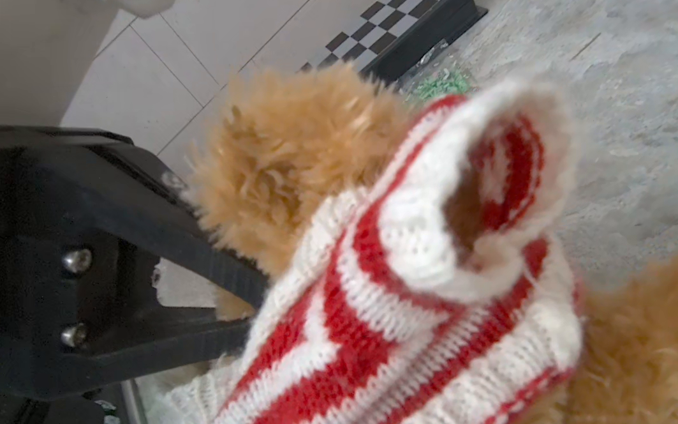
Seen from the camera, the surface at column 482, row 47 lies further off than the surface at column 299, row 139 by about 34 centimetres.
The distance between the lens and the surface at column 664, row 210 is 24 centimetres.
Ranking the surface at column 129, row 284 and the surface at column 276, row 52 by depth, the farther comes out as the surface at column 276, row 52.
The z-distance from the camera to the surface at column 328, row 136 is 11 centimetres.
Along the camera's viewing axis, the surface at column 289, row 47 is 70 centimetres out.
The Euclidean distance from the surface at column 482, row 47 to the surface at column 299, row 139 measures 40 centimetres.
Straight-line distance, the surface at column 289, row 47 to the surface at column 129, row 284: 61 centimetres.
